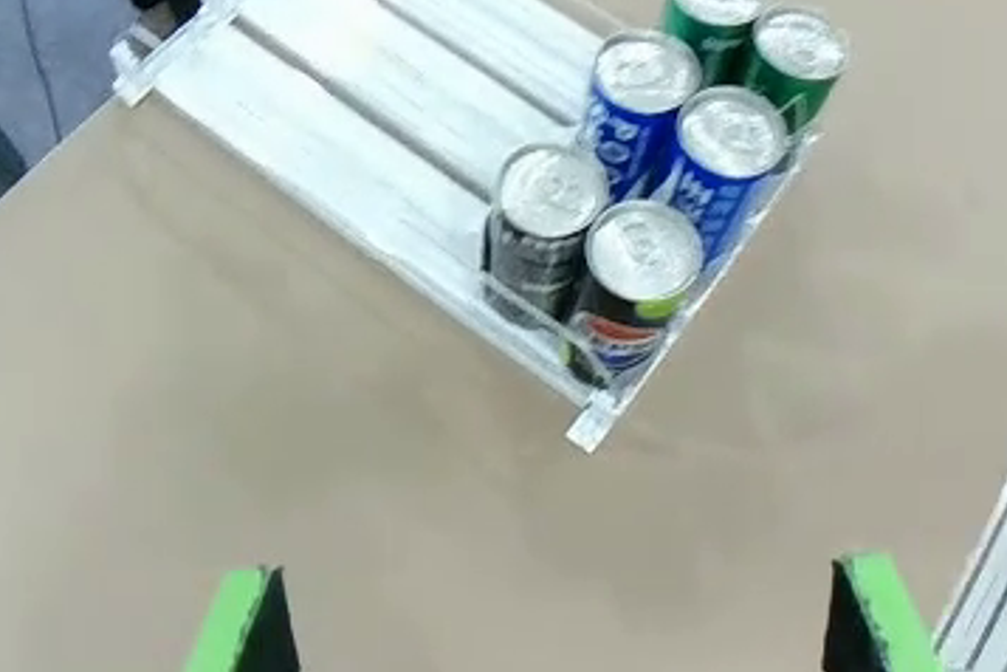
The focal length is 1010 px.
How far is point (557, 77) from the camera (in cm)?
64.7
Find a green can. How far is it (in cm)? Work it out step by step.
Pixel: (712, 7)
Edge pixels: (667, 10), (752, 31)
Size in the image = sqrt((752 - 667)^2 + (31 - 10)^2) = 88 px
True size ≈ 4.6 cm
Distance from the camera = focal length * true size / size in the image = 1010 * 4.6 / 88 = 52.8 cm
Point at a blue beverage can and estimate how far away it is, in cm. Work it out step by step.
Pixel: (644, 77)
Edge pixels: (589, 98), (671, 130)
Size in the image = sqrt((671 - 589)^2 + (130 - 98)^2) = 88 px
True size ≈ 4.2 cm
Distance from the camera = focal length * true size / size in the image = 1010 * 4.2 / 88 = 48.2 cm
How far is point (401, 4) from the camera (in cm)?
66.3
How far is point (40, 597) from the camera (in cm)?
46.7
